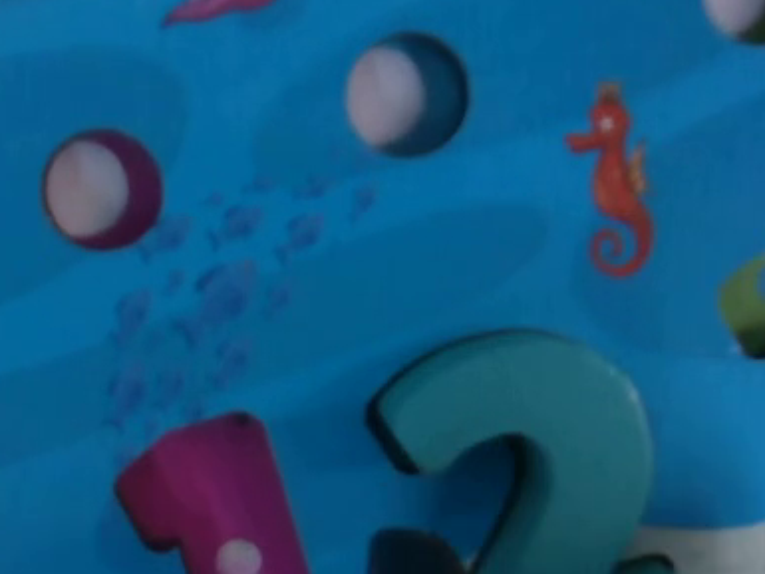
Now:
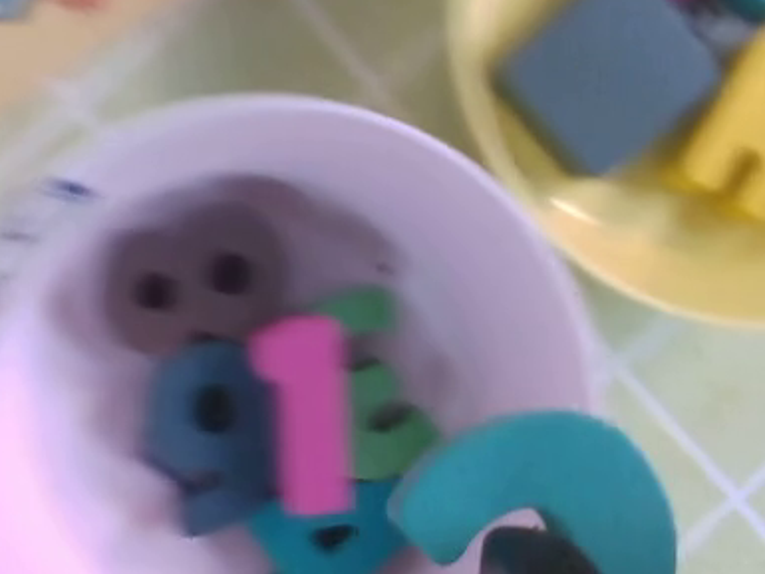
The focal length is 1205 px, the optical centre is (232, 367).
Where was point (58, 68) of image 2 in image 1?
out of view
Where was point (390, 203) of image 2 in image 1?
out of view
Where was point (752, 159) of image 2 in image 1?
out of view
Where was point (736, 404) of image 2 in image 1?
out of view
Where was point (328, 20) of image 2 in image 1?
out of view
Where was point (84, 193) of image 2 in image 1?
out of view
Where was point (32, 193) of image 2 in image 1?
out of view
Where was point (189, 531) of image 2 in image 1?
out of view
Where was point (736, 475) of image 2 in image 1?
out of view
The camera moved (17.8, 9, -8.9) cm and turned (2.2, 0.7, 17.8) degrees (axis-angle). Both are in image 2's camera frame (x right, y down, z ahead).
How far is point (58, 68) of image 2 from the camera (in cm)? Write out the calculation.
Same point in image 1: out of view, so can't triangulate
Depth ≈ 23.8 cm
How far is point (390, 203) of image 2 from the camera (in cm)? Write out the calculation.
Same point in image 1: out of view, so can't triangulate
Depth ≈ 22.6 cm
